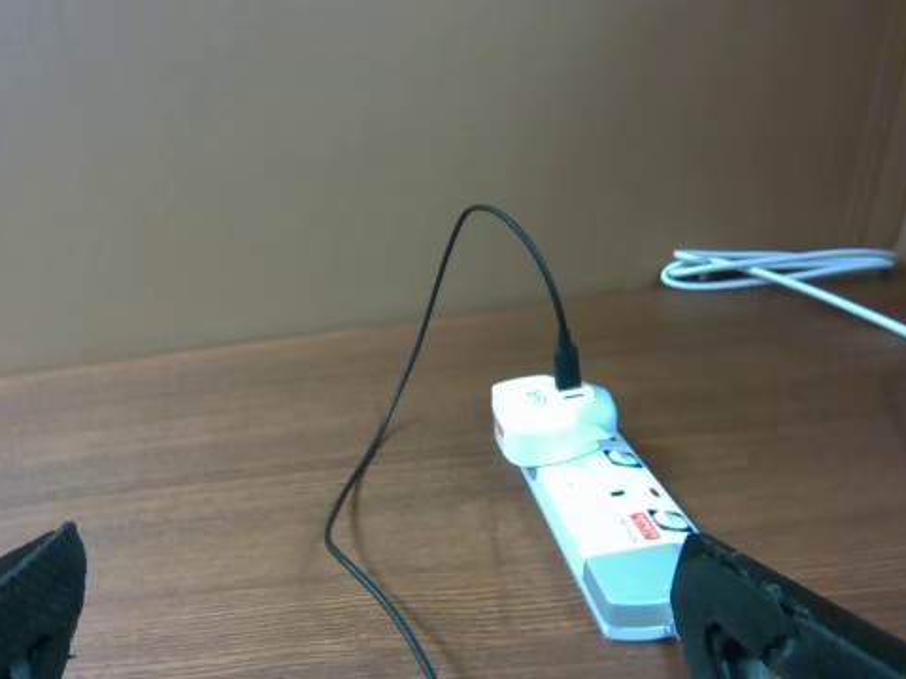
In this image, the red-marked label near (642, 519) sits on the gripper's right.
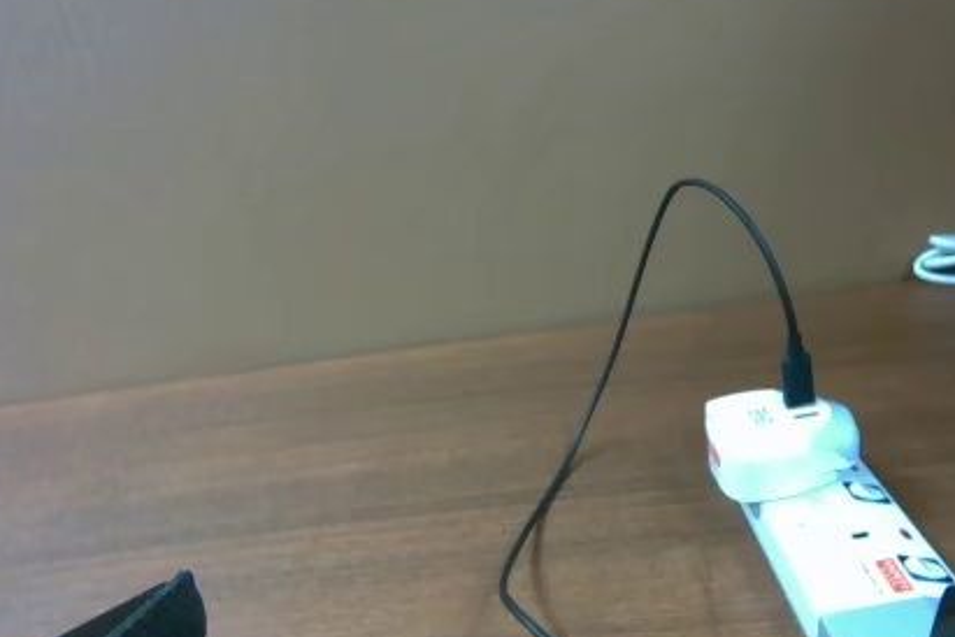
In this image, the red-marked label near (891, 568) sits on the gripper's right.
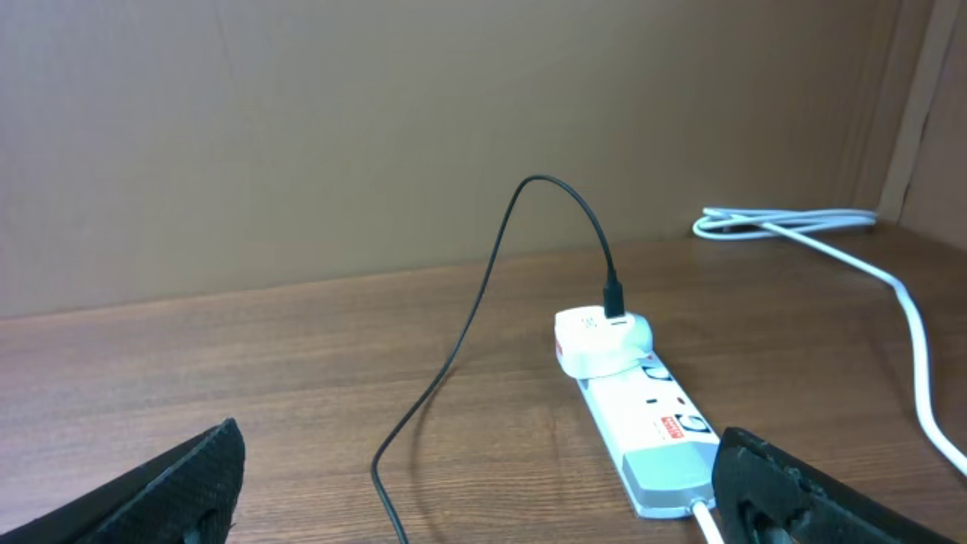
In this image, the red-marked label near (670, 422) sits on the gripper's right.
